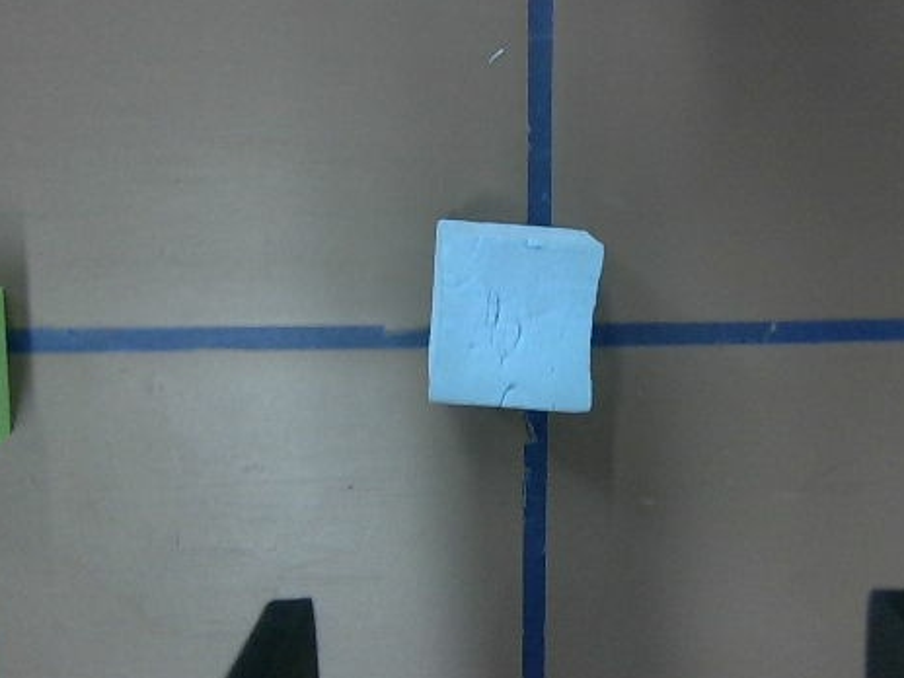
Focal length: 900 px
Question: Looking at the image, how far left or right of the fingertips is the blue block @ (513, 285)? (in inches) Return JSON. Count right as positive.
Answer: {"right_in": -0.6}

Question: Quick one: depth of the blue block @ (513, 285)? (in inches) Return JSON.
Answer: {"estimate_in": 12.4}

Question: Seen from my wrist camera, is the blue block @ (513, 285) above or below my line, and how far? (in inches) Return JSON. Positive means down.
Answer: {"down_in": -1.6}

